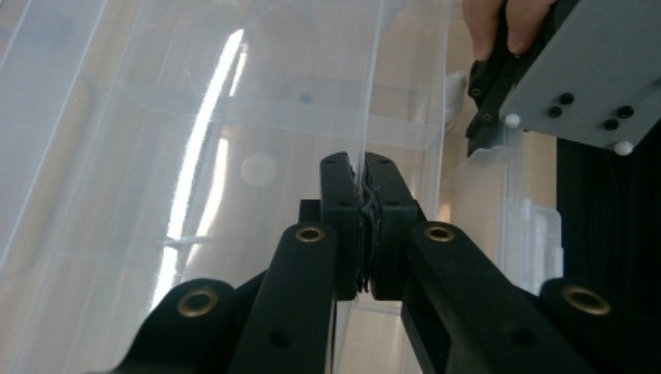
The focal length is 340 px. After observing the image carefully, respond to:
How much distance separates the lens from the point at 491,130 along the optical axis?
0.222m

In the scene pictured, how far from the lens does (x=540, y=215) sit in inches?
8.89

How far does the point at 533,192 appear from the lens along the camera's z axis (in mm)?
296

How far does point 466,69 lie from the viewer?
32.6 centimetres

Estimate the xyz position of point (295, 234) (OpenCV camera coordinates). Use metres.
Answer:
(-0.008, 0.011, 0.078)

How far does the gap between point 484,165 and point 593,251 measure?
143 mm

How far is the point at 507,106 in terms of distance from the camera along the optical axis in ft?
0.469

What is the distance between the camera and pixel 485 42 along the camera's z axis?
0.583 feet

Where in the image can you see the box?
[364, 117]

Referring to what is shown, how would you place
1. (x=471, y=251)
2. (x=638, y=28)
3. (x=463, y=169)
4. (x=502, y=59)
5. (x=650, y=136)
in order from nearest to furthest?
(x=471, y=251) → (x=638, y=28) → (x=502, y=59) → (x=463, y=169) → (x=650, y=136)

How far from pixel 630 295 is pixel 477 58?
0.774 ft

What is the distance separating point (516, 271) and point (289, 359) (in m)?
0.181

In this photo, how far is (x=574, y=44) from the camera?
0.119 m

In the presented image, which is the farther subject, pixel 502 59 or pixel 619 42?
pixel 502 59

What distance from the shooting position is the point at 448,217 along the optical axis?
0.290m

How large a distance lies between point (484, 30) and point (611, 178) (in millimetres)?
229

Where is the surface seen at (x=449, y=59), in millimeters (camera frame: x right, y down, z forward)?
(116, -124, 329)

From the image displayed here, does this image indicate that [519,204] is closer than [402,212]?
No
